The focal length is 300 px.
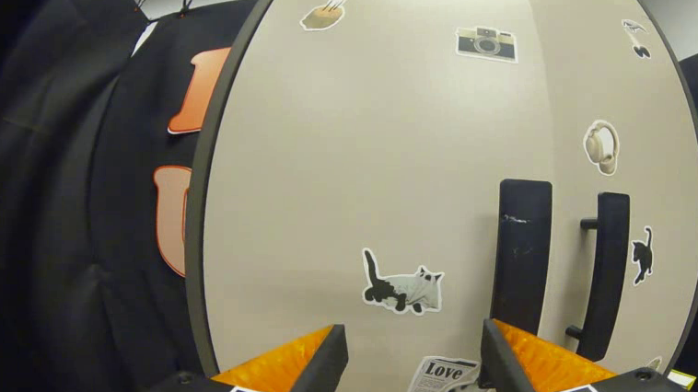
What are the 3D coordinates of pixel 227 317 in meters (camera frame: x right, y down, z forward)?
(-0.102, 0.108, 0.205)

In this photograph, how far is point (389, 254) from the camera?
198 mm

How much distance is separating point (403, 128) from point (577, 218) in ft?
0.525

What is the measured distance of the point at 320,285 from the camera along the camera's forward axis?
0.201m

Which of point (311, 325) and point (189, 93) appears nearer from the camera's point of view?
point (311, 325)

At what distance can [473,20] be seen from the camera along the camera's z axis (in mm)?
219

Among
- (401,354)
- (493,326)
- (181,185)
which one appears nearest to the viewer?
(493,326)

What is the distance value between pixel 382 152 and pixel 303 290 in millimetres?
126

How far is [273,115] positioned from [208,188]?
8.3 cm

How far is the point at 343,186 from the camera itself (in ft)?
0.685

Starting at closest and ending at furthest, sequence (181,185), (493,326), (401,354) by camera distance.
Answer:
(493,326) → (401,354) → (181,185)

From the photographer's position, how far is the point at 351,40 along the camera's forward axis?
0.750 ft

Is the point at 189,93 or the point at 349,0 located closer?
the point at 349,0

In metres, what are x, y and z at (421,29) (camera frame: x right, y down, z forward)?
(0.057, -0.172, 0.223)

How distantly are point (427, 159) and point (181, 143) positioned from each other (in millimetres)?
726

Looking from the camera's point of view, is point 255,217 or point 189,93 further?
point 189,93

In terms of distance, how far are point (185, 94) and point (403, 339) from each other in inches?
34.34

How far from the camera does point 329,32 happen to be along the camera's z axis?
0.233 m

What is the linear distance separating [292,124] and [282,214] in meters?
0.078

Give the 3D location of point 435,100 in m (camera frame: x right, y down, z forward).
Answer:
(0.064, -0.084, 0.210)

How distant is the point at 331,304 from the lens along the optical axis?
7.80 inches

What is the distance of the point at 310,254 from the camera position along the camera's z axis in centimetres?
20.5

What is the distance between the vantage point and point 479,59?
0.211 m
